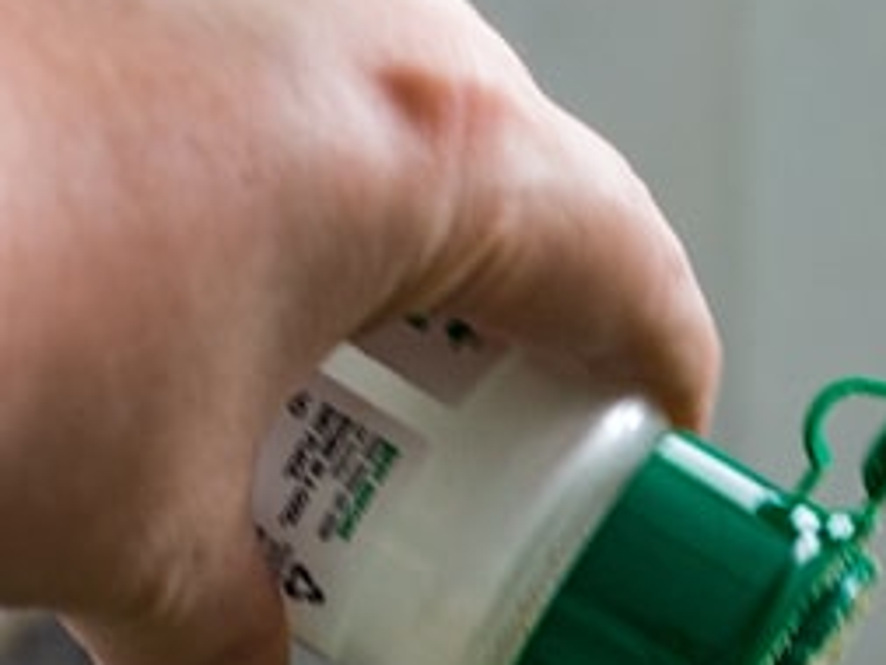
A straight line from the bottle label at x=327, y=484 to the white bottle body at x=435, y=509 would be 1.1cm long.
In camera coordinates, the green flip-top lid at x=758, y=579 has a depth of 40.2cm.
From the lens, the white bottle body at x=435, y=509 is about 40.7cm away.
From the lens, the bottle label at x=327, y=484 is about 40.7cm away.
